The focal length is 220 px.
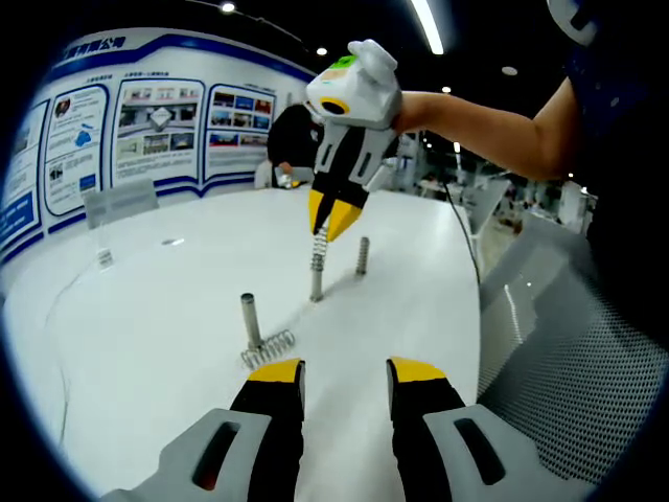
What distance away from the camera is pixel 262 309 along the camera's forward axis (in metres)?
0.243

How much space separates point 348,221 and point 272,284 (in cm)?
14.6

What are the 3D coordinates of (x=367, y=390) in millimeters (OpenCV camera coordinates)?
(22, 109, 156)

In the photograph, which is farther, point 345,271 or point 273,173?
point 273,173

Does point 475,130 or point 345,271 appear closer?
point 475,130

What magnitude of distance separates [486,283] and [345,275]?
0.252 metres

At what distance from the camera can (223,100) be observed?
1.626 m

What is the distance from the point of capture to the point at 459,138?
0.226 metres

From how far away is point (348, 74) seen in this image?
0.132m

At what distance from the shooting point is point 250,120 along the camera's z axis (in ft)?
6.642

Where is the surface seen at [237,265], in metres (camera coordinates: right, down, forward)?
(-0.169, 0.014, 0.337)

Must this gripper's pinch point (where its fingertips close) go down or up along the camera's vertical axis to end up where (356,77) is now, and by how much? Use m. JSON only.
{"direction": "up", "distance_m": 0.200}

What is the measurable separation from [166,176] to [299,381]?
2255 mm

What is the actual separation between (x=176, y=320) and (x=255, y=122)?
8.628ft

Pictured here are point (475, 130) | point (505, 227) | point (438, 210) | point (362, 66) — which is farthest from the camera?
point (505, 227)

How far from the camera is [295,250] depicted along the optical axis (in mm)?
413

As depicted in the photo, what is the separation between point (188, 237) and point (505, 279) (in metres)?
0.646

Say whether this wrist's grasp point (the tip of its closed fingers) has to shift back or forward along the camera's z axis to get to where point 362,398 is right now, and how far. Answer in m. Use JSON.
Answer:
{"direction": "forward", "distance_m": 0.033}

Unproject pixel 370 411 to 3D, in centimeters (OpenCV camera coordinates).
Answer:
(2.3, 11.8, 13.7)

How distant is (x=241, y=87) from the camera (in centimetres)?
172.3

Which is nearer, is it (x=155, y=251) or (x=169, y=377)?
(x=169, y=377)

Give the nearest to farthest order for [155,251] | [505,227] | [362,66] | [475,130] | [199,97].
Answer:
[362,66], [475,130], [155,251], [199,97], [505,227]

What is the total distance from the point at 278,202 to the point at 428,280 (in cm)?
71.4

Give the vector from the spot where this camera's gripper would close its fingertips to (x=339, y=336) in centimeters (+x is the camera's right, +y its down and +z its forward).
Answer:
(-0.5, 2.3, 10.1)

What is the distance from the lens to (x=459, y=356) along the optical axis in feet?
0.626

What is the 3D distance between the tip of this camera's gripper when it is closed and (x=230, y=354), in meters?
0.125

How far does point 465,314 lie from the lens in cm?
25.9
